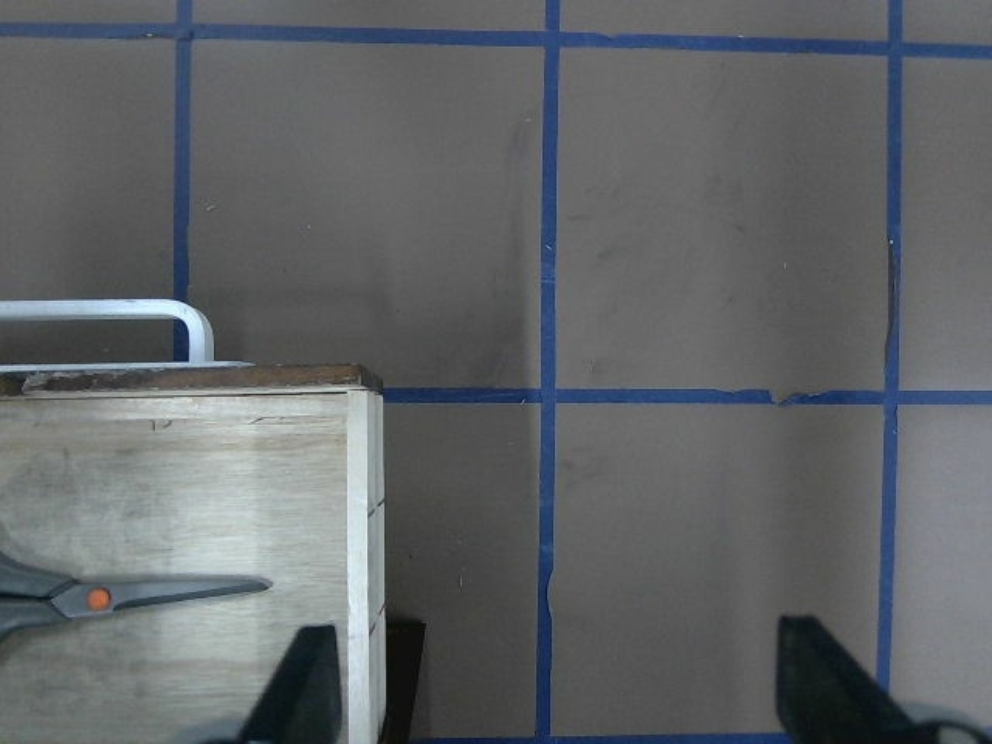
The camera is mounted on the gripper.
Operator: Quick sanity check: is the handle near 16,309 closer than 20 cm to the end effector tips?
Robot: No
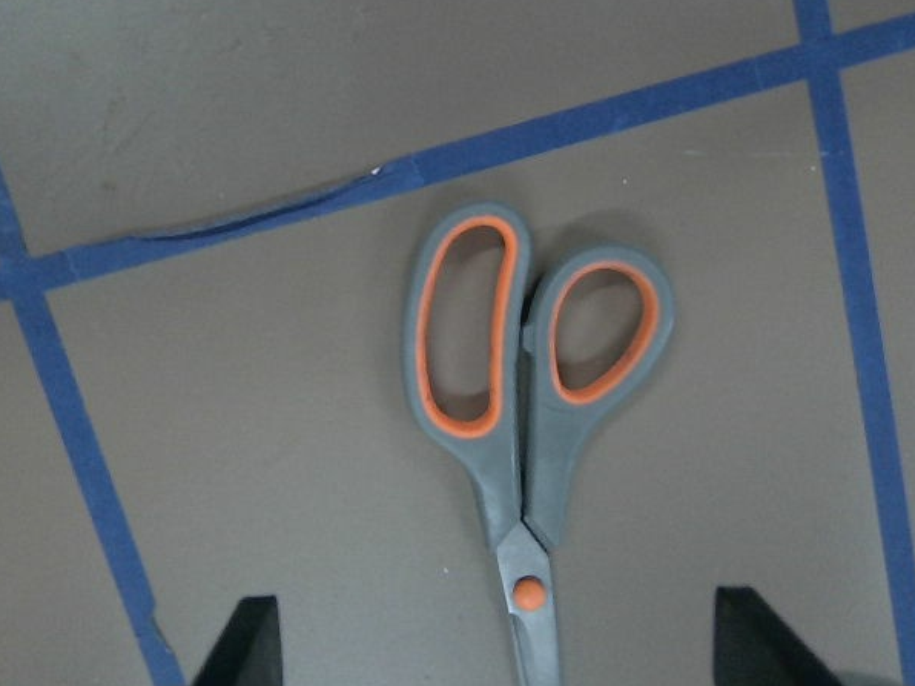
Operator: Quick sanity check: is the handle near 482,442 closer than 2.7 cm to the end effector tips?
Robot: No
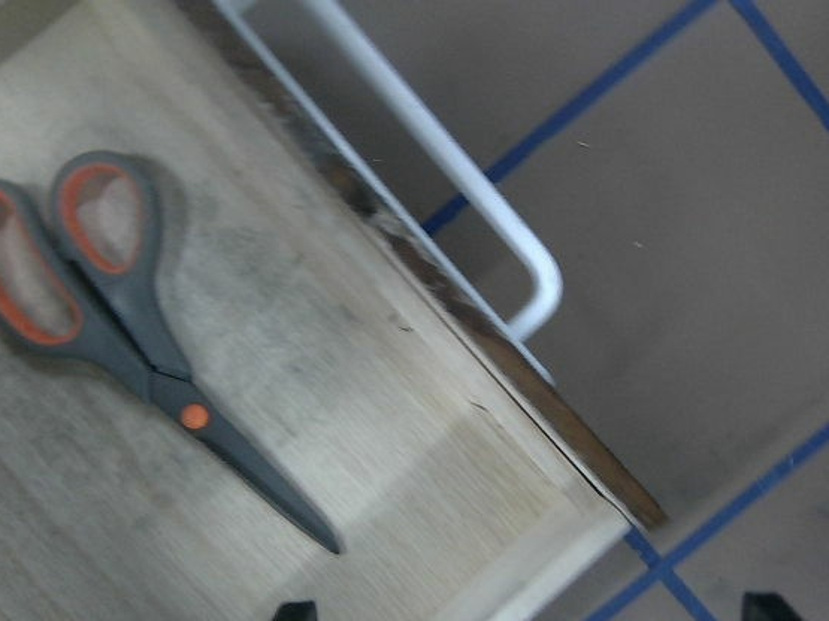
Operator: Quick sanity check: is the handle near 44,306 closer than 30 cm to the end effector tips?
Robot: Yes
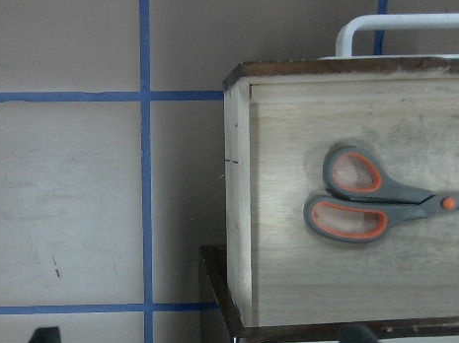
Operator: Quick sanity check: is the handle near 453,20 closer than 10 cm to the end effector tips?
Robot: No
